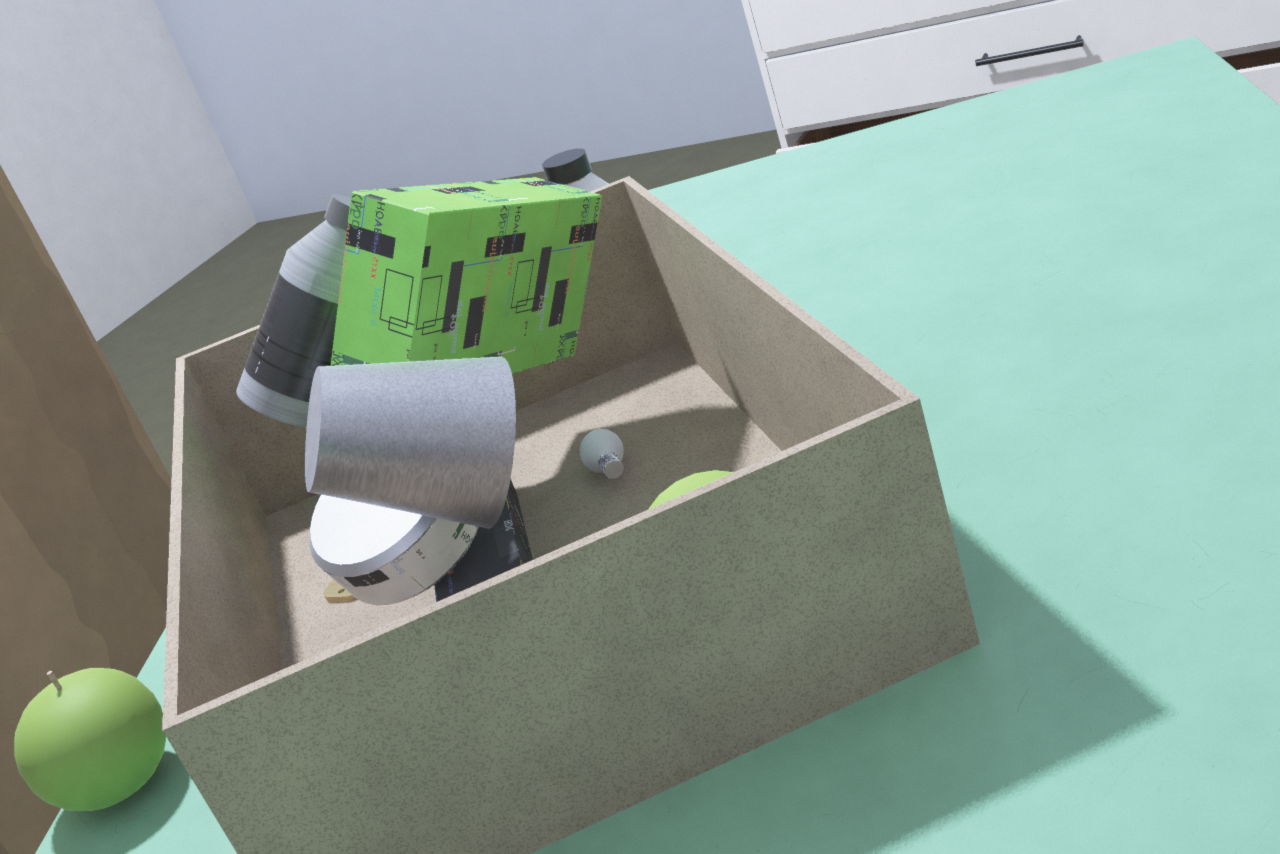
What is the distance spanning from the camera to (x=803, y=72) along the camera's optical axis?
2.34 m

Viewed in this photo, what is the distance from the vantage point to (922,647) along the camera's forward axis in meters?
0.57

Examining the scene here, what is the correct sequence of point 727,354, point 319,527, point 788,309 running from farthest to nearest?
point 727,354, point 319,527, point 788,309

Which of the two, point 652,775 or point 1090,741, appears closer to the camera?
point 1090,741

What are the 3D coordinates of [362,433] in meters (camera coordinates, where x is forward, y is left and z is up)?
(0.585, 0.117, -0.003)

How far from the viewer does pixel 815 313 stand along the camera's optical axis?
90.9 centimetres

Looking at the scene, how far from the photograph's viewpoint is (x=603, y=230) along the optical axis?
0.89 meters

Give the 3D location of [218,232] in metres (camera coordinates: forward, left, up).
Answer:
(4.555, 1.377, 0.635)

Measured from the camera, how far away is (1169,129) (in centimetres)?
99.4

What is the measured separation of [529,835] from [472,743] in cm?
5.2

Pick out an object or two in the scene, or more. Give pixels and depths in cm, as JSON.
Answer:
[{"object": "box", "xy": [465, 272], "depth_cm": 69.8}, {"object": "bottle", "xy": [298, 322], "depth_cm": 75.8}]

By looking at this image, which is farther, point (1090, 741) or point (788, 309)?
point (788, 309)

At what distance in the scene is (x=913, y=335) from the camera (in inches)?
33.07

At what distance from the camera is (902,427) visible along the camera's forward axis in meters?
0.53

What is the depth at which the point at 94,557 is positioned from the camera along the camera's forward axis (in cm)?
126.6

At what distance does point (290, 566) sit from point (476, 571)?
20.2 cm

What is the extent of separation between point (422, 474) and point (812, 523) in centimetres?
17.0

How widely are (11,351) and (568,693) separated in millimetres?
881
